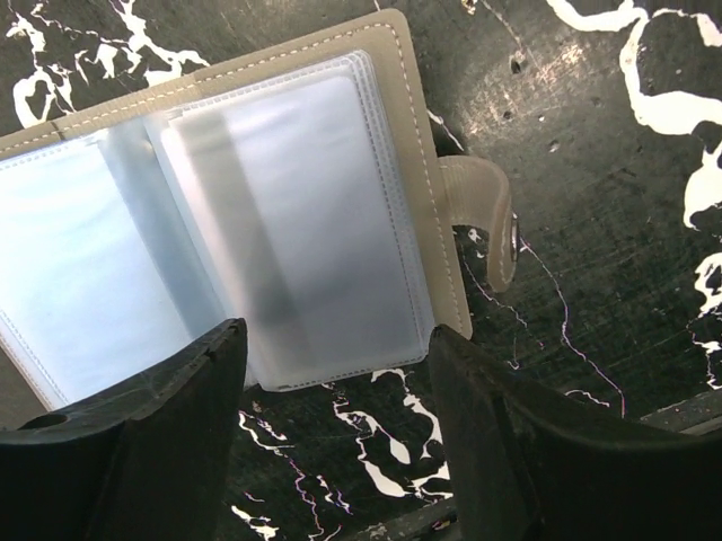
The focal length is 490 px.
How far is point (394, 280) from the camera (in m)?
0.152
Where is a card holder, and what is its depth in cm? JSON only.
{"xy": [237, 194], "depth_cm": 13.7}
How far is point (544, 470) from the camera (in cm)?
6.3
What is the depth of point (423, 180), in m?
0.145
